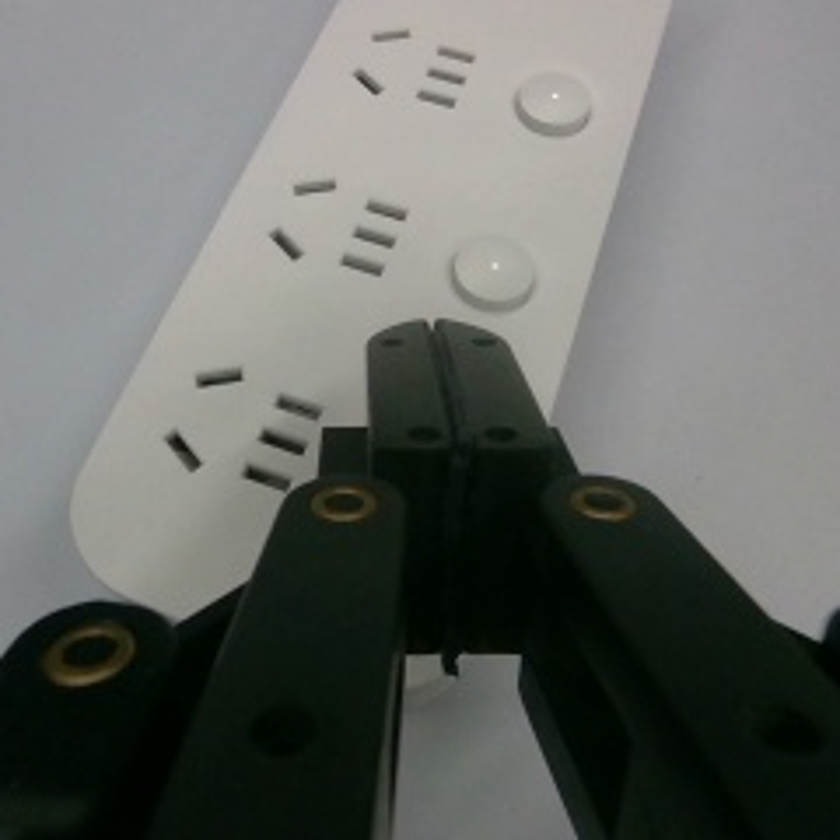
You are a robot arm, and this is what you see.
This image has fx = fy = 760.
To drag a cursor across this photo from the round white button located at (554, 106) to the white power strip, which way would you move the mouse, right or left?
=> left
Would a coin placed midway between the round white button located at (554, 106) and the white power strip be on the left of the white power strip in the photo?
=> no
